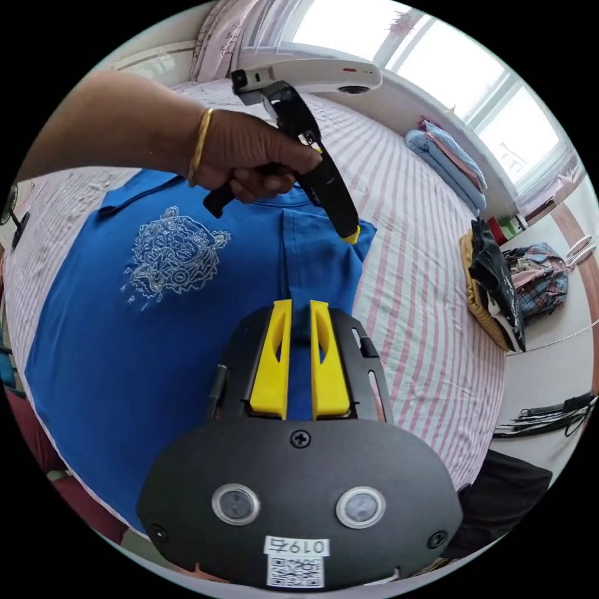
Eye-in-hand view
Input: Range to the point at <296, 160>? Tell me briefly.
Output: The z-distance from the camera to the point at <296, 160> is 0.10 m.
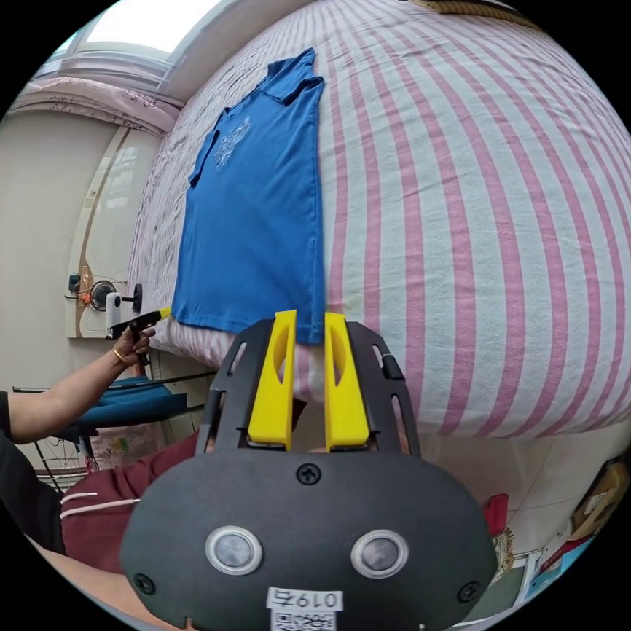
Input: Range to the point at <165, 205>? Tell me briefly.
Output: The z-distance from the camera to the point at <165, 205> is 0.66 m.
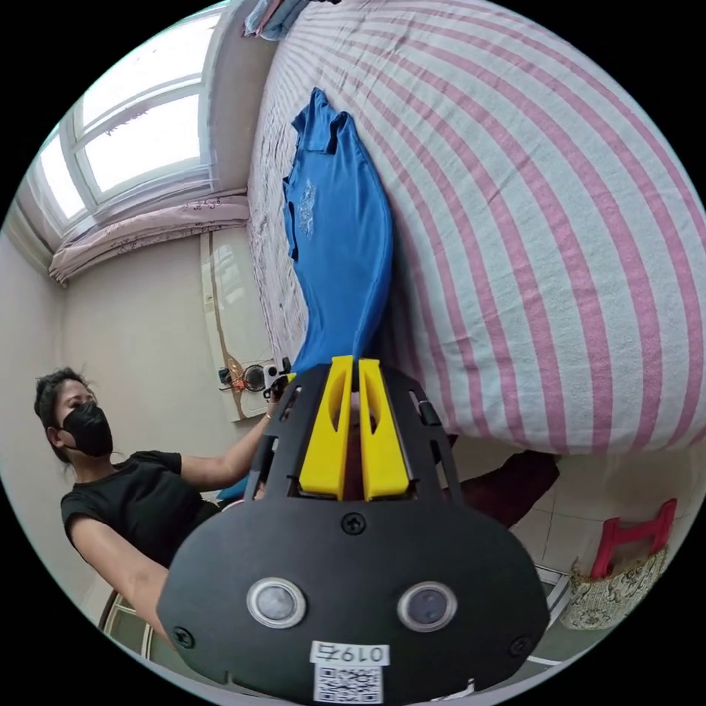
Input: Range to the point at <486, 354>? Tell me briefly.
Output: The z-distance from the camera to the point at <486, 354> is 0.14 m.
